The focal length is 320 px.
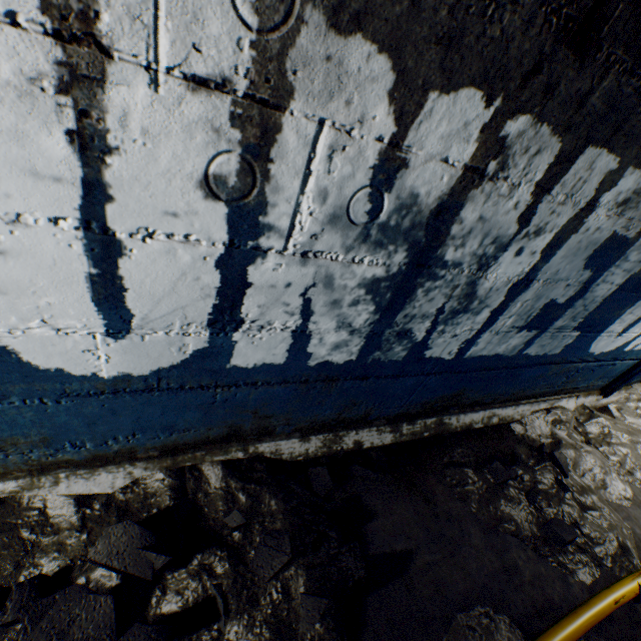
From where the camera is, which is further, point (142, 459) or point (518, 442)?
point (518, 442)

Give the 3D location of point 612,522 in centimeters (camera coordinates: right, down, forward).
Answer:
(189, 131, 207)

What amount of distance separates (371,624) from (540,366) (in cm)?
180

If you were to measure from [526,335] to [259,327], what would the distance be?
1513mm

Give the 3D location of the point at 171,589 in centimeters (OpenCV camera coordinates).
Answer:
(-56, 100, 120)

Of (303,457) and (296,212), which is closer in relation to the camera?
(296,212)

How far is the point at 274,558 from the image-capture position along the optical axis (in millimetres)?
1285

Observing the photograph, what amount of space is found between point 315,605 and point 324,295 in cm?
114

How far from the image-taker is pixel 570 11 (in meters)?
0.72

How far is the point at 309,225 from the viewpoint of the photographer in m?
0.89

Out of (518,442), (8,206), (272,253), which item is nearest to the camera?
(8,206)

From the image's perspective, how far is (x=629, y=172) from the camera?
3.73ft

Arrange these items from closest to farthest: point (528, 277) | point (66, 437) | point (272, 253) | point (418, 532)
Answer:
point (272, 253) → point (66, 437) → point (528, 277) → point (418, 532)

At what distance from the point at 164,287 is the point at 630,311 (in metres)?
2.62

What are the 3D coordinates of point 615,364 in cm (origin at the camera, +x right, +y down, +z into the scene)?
(246, 36, 267)

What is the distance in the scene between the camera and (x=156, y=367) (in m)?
1.08

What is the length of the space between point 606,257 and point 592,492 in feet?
5.92

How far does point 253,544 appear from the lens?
1.37 metres

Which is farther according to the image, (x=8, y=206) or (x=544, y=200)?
(x=544, y=200)

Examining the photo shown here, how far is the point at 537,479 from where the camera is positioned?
214 centimetres

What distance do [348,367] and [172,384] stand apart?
2.36ft

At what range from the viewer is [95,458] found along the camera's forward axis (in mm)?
1334

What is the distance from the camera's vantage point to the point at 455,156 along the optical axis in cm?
88
